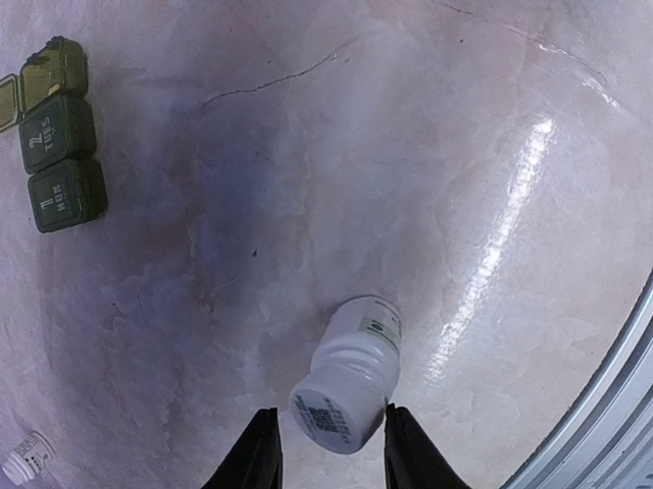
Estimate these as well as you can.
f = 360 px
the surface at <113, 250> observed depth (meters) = 0.157
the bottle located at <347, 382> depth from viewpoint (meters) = 0.089
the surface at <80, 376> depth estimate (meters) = 0.192
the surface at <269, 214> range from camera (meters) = 0.136
